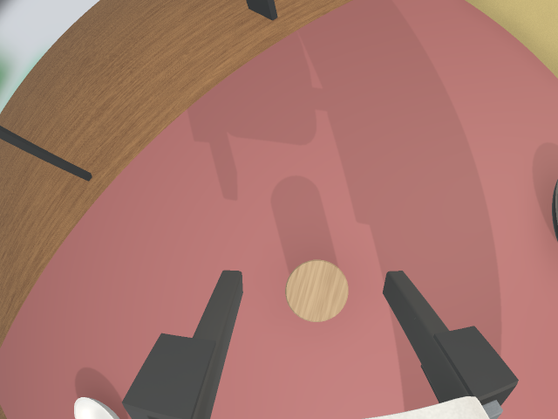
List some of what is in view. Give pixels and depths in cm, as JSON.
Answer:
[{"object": "cylinder", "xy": [316, 291], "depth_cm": 13.6}]

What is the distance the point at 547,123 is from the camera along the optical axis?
0.556ft

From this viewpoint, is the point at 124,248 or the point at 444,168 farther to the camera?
the point at 124,248

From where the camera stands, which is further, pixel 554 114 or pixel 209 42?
pixel 209 42

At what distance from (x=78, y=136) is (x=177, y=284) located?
2048mm

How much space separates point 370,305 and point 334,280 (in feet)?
0.182

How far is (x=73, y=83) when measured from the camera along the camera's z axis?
5.772ft

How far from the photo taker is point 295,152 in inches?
8.02

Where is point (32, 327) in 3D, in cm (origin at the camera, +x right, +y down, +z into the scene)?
(-31.9, 15.3, 21.1)

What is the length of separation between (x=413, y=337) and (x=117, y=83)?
221.8cm

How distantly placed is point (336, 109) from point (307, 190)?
0.076 meters

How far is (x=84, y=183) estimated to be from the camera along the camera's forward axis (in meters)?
1.413

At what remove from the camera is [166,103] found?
1429 millimetres

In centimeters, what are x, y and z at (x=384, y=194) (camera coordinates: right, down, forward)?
(7.8, -1.1, 18.5)

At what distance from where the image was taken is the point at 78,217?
1.361m

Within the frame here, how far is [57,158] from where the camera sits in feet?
3.683

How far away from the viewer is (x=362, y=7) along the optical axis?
0.772 ft

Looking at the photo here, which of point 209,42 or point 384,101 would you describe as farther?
point 209,42
